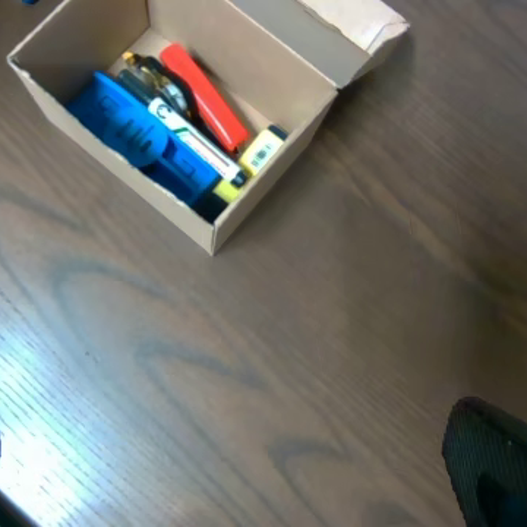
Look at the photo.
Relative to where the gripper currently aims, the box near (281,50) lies 4.4 centimetres to the right and 6.8 centimetres up.
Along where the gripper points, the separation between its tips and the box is 29.9 centimetres.
